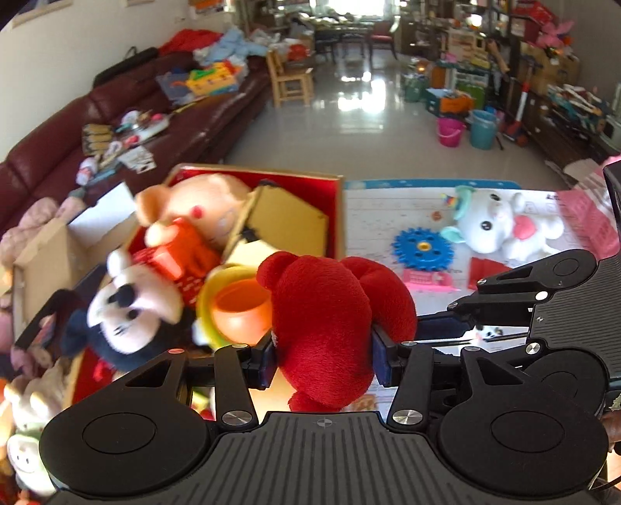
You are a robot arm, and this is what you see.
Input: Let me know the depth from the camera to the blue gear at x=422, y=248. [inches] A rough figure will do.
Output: In camera coordinates, the blue gear at x=422, y=248 has a depth of 21 inches.
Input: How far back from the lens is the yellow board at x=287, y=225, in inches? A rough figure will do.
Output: The yellow board at x=287, y=225 sits 12 inches from the camera.
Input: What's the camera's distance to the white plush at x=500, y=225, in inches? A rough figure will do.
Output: The picture puts the white plush at x=500, y=225 at a depth of 18 inches.
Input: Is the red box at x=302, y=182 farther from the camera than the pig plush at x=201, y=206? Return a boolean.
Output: true
